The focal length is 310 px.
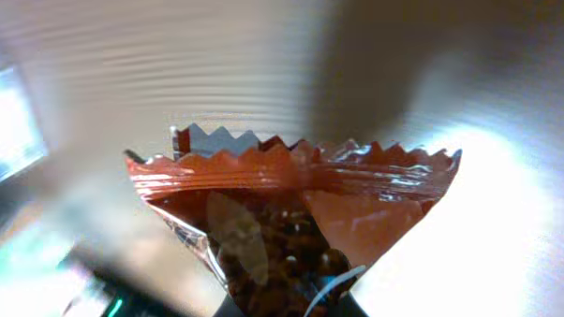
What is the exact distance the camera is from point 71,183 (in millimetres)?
288

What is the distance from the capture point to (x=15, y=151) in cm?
27.0

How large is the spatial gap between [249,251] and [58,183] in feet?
1.089

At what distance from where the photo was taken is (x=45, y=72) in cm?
17.2

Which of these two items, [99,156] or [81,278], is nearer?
[99,156]

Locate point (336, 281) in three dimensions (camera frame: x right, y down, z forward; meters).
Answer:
(0.012, 0.026, 0.064)

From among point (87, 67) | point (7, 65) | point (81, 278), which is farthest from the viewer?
point (81, 278)

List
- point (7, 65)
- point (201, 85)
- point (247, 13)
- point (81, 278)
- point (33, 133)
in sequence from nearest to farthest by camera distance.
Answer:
point (247, 13), point (201, 85), point (7, 65), point (33, 133), point (81, 278)

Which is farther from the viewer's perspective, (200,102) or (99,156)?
(99,156)

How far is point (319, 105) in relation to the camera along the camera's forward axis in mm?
98

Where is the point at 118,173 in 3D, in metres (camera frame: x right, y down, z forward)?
(-0.116, 0.011, 0.213)

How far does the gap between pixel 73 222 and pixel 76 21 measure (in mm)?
355

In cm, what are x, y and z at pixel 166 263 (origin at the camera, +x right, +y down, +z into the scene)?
(-11.4, 10.3, 29.7)

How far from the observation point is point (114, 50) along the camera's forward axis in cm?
12.9

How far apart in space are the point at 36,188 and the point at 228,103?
39.3cm

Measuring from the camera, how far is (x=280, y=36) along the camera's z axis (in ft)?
0.294

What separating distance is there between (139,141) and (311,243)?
137mm

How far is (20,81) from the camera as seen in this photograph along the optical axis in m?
0.198

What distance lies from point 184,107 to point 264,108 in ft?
0.137

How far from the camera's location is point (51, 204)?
15.49 inches

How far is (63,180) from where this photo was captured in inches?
11.62

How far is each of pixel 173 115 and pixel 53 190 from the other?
295 mm
